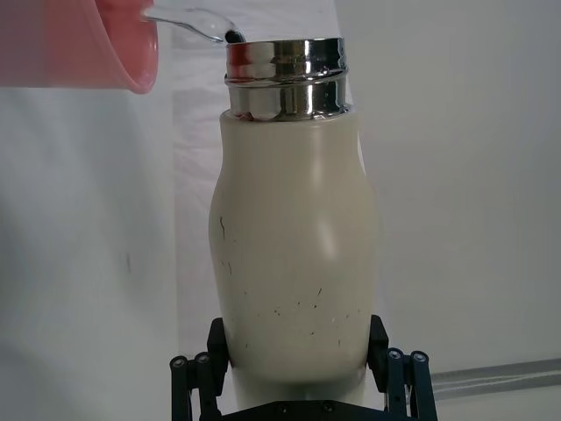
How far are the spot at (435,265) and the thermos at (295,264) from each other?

Close to 28 inches.

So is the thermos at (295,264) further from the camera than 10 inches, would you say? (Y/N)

N

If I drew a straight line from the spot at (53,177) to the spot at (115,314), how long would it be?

About 5 inches.

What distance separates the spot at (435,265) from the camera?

The depth is 29 inches.

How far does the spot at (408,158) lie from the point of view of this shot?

I'd say 30 inches.

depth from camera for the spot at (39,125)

Maybe 7 inches.

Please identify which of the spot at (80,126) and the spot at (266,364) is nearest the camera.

The spot at (266,364) is closest.

